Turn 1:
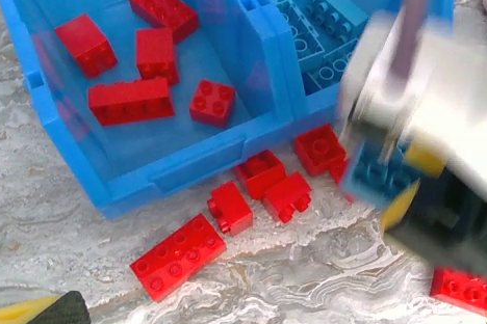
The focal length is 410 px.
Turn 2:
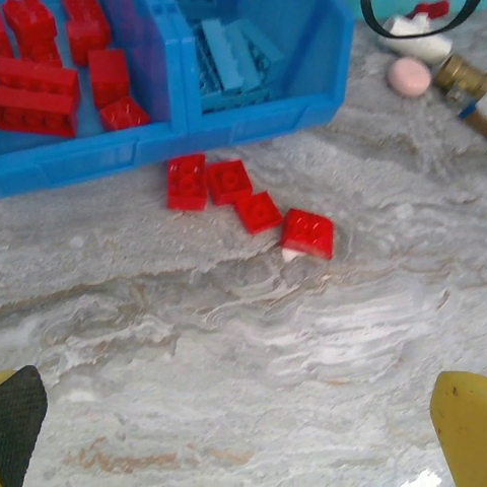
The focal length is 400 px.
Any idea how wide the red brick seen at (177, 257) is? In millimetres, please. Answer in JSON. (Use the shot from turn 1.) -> {"value_mm": 34}
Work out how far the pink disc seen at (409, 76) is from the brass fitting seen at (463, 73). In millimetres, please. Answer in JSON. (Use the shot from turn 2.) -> {"value_mm": 64}
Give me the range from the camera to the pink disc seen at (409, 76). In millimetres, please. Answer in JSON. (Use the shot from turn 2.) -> {"value_mm": 451}
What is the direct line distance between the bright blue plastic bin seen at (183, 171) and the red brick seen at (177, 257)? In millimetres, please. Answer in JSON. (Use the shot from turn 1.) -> {"value_mm": 62}
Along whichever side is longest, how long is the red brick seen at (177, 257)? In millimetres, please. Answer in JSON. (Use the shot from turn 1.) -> {"value_mm": 64}
